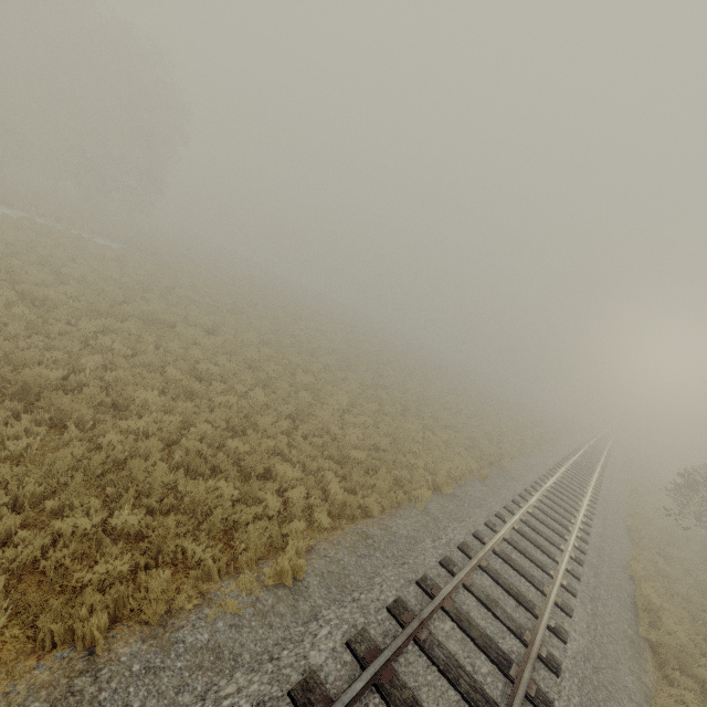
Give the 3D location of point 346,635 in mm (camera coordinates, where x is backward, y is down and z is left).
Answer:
(-5012, 4002, 102)

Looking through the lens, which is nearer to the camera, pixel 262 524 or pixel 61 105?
pixel 262 524

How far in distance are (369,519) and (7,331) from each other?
33.8 feet

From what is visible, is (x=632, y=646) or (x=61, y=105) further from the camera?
(x=61, y=105)

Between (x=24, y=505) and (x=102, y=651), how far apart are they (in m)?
2.85

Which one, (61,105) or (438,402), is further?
(61,105)

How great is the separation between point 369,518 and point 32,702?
20.8 feet

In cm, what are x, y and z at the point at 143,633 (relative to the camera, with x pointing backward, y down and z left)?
(-420, 332, 250)

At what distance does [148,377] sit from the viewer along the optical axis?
32.1 ft

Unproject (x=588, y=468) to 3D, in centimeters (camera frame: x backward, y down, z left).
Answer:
(-2467, 806, -1638)

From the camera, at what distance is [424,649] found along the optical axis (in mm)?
5316

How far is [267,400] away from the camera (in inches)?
476

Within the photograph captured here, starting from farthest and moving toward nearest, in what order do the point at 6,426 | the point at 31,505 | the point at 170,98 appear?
the point at 170,98 > the point at 6,426 > the point at 31,505

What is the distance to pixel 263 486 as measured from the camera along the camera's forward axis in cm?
777

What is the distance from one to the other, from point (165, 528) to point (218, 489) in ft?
6.21

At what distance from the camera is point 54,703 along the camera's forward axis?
328cm

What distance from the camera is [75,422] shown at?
23.6ft

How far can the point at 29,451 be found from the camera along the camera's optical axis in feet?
19.8

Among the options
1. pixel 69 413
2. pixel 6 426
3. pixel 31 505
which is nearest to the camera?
pixel 31 505

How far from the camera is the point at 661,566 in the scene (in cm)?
1420

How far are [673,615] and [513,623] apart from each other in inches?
290

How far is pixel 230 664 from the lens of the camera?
13.7 feet
